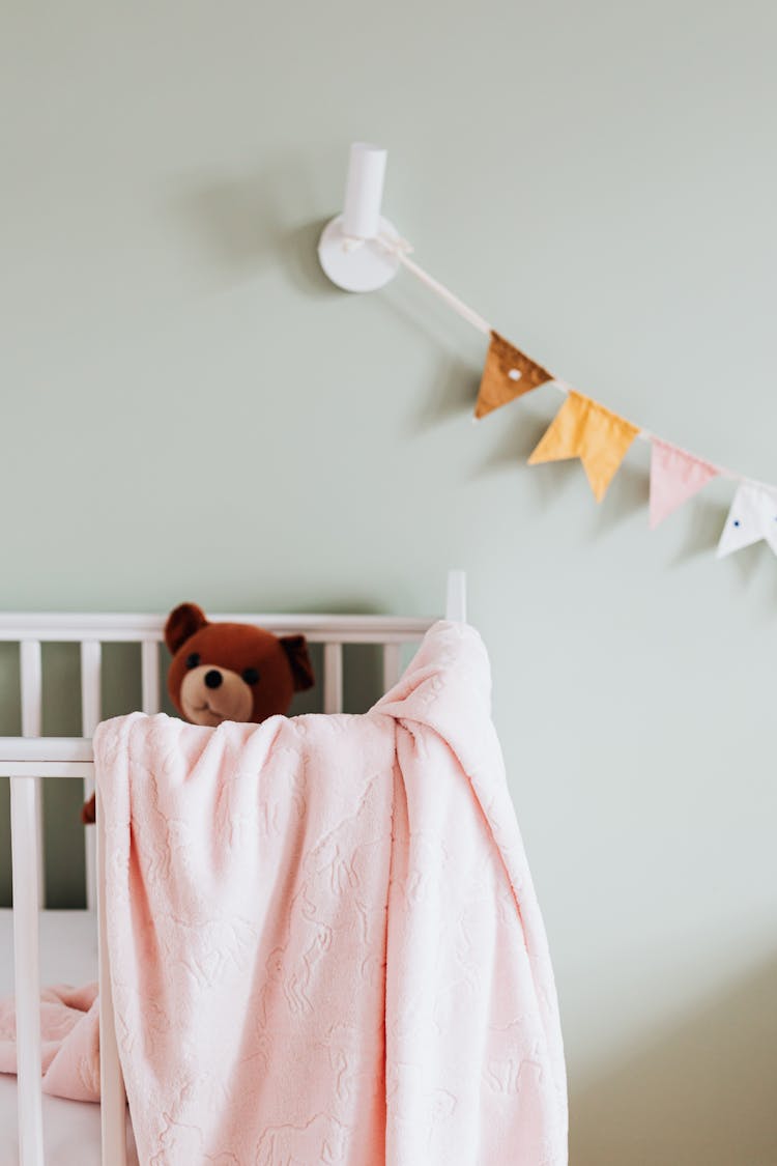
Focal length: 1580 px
**Actual length of the pink triangle flag near (x=673, y=479), please. (in meters) Just the number.**
0.11

